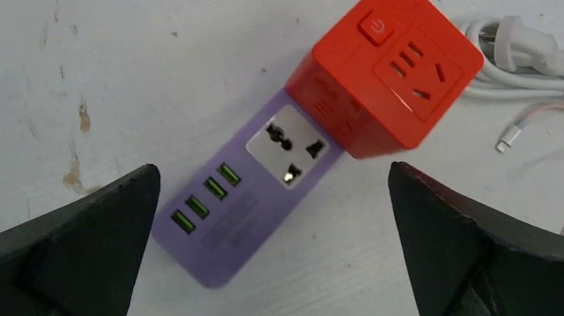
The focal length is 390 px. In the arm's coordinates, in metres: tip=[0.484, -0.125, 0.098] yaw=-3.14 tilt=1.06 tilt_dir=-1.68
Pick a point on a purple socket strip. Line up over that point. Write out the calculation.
Purple socket strip: pixel (233, 224)
Going straight down, the gripper lands at: (259, 174)
Gap right in the picture ≈ -0.012 m
Gap up in the picture ≈ -0.024 m
Picture right, in the arm's axes = (cos(yaw), sin(yaw)) = (cos(-3.14), sin(-3.14)) = (-1.000, -0.002)
Picture up, in the arm's axes = (-sin(yaw), cos(yaw)) = (0.002, -1.000)
Move = gap right × picture right + gap up × picture up = -0.012 × (-1.000, -0.002) + (-0.024) × (0.002, -1.000) = (0.012, 0.024) m
Goal = tip + move = (0.484, -0.125) + (0.012, 0.024) = (0.496, -0.101) m
Length of the move = √(0.012² + 0.024²) = 0.027 m
Already lined up (within 0.02 m)? 0.027 ≥ 0.02, so no
